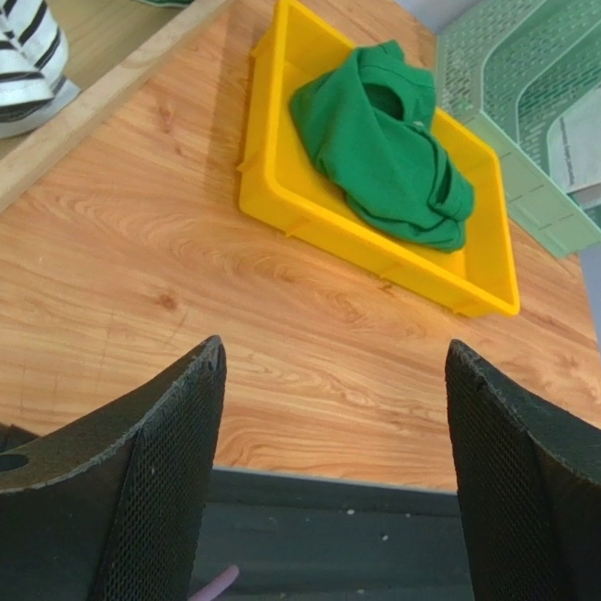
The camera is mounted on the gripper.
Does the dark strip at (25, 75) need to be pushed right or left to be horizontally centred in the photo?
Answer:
right
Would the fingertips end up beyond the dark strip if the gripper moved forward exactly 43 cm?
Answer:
yes
